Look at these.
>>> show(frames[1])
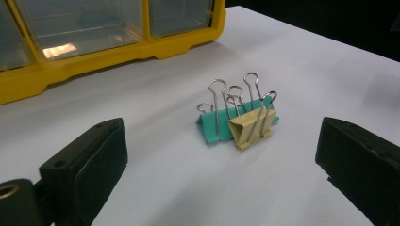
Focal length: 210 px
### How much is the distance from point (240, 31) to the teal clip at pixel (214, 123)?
My estimate is 0.293 meters.

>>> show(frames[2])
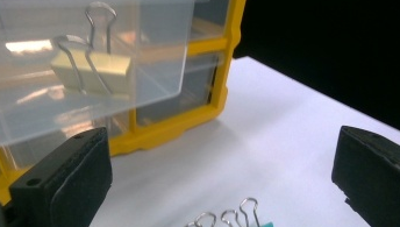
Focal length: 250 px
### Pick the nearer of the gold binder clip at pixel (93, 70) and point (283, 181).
The nearer one is the gold binder clip at pixel (93, 70).

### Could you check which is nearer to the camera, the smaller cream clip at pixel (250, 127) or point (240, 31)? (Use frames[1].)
The smaller cream clip at pixel (250, 127), it seems.

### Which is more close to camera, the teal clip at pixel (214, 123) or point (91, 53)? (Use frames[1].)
The closer one is the teal clip at pixel (214, 123).

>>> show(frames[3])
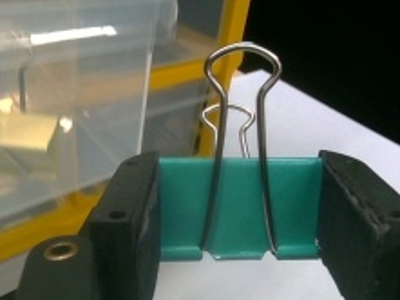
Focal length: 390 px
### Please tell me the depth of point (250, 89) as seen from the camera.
Looks like 0.543 meters.

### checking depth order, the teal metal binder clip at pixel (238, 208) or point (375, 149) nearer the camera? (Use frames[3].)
The teal metal binder clip at pixel (238, 208) is closer.

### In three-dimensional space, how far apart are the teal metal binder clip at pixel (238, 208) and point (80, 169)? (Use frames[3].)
Around 0.092 meters.

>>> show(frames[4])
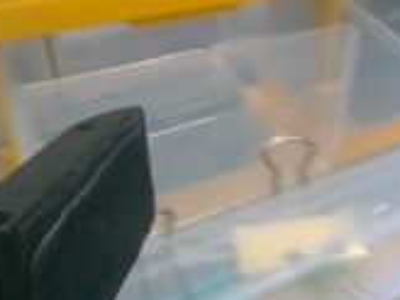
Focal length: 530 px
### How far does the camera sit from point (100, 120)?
Looks like 0.092 meters.

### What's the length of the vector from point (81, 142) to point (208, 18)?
Just about 0.124 meters.

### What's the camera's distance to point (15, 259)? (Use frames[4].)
I'd say 0.067 meters.

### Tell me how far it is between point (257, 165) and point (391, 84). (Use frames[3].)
Roughly 1.050 meters in a straight line.

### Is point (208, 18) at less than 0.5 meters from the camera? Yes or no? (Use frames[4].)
yes

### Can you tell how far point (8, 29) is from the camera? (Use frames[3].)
Somewhere near 0.104 meters.

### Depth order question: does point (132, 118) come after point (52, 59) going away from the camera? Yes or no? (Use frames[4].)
no

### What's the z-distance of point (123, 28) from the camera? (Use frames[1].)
Maybe 0.246 meters.

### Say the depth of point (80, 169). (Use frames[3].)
The depth is 0.165 meters.

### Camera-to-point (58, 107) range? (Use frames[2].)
That's 0.137 meters.

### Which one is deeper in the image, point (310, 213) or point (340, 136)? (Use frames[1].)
Point (310, 213) is more distant.

